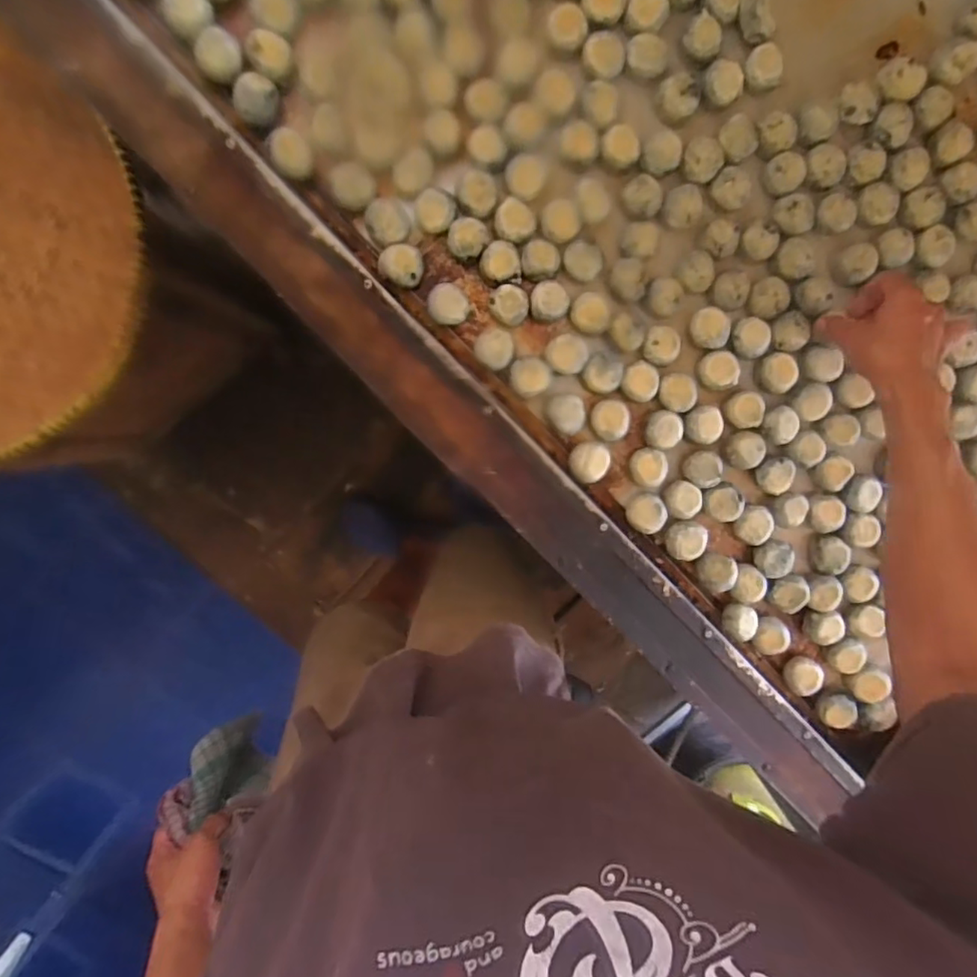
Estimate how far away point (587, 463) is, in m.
0.575
